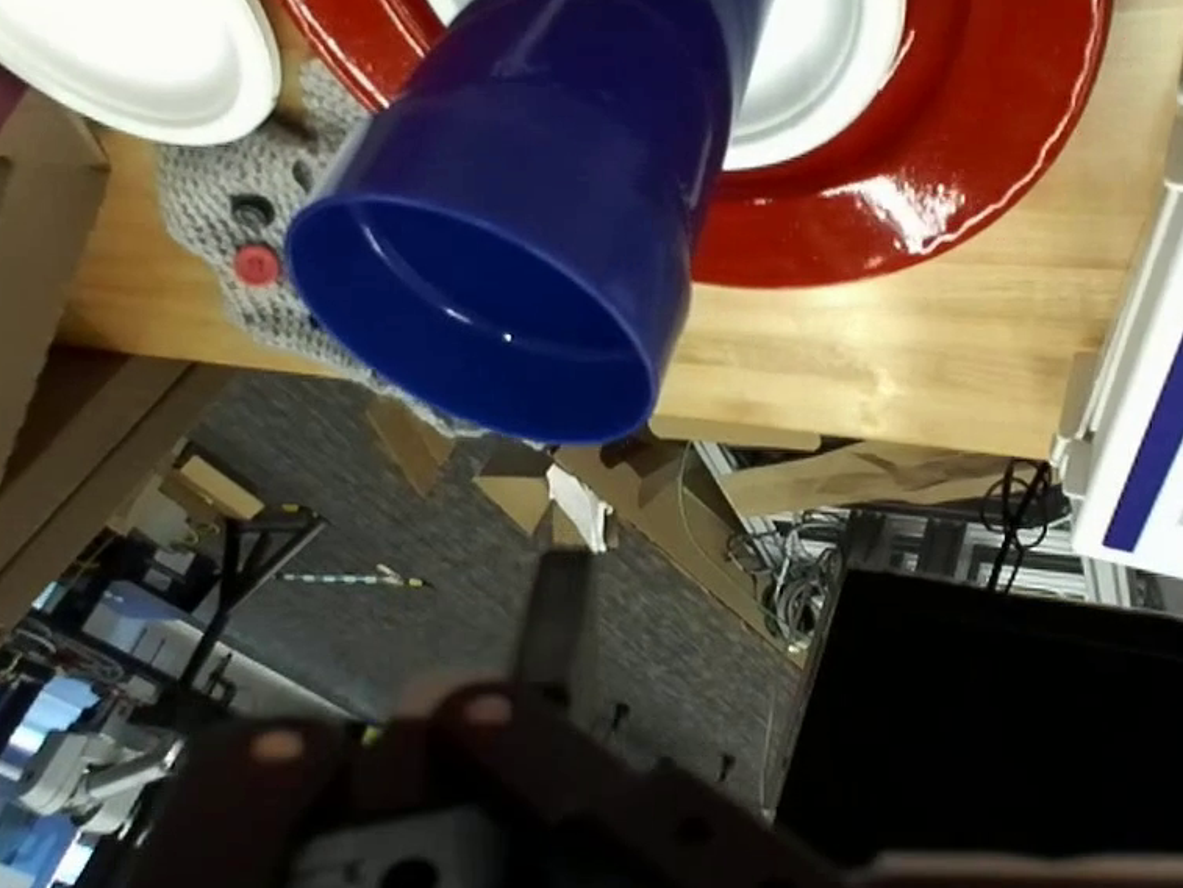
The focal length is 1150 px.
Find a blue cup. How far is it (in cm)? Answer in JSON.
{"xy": [475, 322], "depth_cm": 29.6}
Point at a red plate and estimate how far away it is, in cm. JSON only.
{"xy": [836, 216], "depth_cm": 38.0}
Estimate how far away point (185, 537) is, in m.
4.68
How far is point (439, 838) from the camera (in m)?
0.11
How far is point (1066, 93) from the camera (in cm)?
30.5
